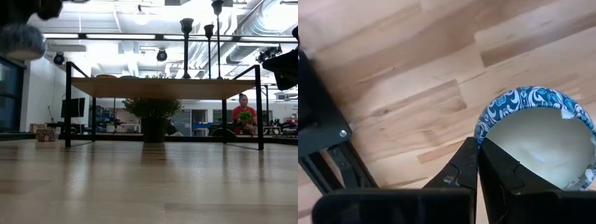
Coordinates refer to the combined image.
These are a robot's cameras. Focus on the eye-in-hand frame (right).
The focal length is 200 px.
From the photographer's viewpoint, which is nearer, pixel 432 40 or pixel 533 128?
pixel 533 128

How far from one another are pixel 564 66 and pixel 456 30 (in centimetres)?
14.8

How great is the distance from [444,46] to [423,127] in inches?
4.60

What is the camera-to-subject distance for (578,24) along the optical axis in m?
0.238

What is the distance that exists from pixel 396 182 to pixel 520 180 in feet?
1.003

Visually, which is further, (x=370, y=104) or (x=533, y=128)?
(x=370, y=104)

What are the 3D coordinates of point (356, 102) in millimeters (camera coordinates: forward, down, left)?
(286, -13, 126)

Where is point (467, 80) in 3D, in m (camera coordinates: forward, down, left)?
(0.269, -0.042, -0.028)

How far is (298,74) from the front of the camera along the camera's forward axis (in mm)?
249

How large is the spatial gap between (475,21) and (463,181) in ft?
0.746

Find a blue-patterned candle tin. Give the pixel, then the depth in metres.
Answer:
(539, 138), 0.115 metres

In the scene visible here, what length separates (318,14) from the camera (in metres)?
0.249

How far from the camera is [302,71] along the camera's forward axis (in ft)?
0.816

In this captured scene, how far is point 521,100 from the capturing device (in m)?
0.099

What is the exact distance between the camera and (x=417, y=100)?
28.2cm

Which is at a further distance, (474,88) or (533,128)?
(474,88)

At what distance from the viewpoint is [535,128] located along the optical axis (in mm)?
113

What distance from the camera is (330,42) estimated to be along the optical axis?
259 millimetres
